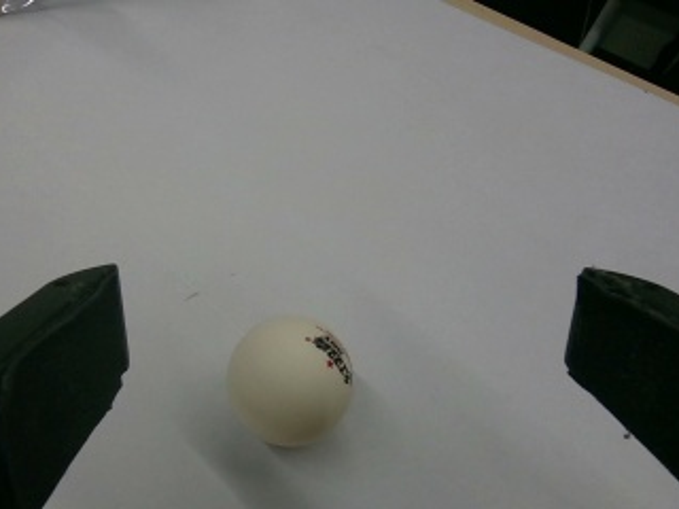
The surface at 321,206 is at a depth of 228 millimeters.
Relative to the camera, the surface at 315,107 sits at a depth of 281 millimeters.
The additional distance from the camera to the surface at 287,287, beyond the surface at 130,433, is 49 millimeters.
